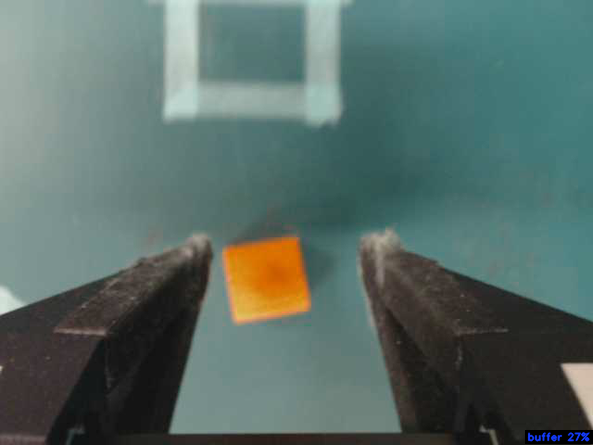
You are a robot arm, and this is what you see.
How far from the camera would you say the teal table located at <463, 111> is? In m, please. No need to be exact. 0.24 m
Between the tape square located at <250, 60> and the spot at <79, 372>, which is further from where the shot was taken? The tape square located at <250, 60>
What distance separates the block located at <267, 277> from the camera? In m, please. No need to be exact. 0.21 m
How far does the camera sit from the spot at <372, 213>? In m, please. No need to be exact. 0.23 m
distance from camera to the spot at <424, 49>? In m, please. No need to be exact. 0.24 m
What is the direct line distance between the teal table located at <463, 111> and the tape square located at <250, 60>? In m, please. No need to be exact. 0.09 m
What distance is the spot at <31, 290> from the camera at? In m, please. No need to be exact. 0.22 m
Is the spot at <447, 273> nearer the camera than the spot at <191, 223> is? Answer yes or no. Yes
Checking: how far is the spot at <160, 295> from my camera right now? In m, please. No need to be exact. 0.12 m
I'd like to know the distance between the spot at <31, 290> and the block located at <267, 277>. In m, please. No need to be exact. 0.09 m
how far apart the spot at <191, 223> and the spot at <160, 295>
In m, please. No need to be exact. 0.11 m
